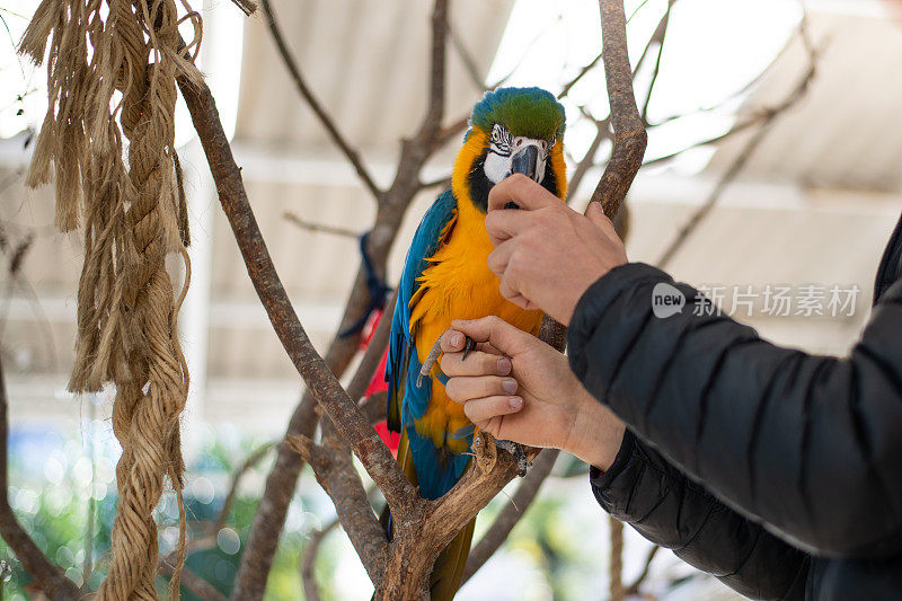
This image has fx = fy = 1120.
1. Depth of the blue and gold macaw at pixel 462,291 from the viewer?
The depth is 104.4 cm.
